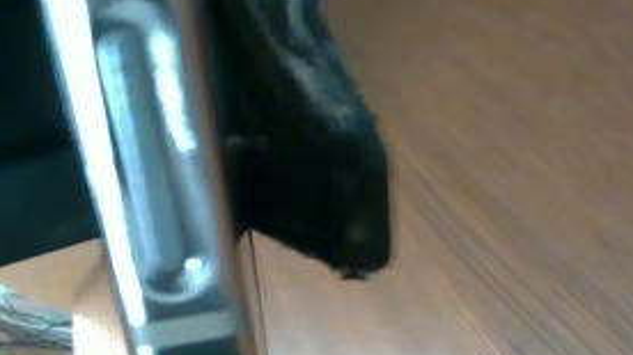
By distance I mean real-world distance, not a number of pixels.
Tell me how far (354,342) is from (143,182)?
0.357m

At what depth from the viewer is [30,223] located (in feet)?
0.443

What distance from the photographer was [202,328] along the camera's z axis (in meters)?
0.059

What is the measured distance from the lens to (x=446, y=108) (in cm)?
43.1

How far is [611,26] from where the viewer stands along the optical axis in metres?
0.361

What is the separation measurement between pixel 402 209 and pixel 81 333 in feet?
1.507

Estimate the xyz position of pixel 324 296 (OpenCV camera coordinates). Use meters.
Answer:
(0.004, 0.071, 0.441)

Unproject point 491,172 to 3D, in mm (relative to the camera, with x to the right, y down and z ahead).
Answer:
(86, -2, 379)

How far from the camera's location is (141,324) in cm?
5.8

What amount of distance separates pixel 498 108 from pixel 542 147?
4.4cm

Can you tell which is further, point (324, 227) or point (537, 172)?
point (537, 172)

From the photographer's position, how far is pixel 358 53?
54.2cm

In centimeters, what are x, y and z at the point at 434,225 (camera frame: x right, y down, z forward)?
(6.0, 2.6, 39.2)

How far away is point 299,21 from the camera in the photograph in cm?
8.3

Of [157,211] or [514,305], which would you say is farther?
[514,305]

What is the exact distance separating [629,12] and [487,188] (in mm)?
101

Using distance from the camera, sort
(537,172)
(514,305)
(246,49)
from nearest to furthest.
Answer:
(246,49) < (514,305) < (537,172)

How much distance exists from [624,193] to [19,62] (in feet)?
0.842

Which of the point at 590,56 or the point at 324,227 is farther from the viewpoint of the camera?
the point at 590,56

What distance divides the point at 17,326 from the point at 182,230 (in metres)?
2.150

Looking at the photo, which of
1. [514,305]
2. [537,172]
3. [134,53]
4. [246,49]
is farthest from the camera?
[537,172]

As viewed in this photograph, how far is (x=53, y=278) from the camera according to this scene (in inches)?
32.21

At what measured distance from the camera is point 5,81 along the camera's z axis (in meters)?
0.126
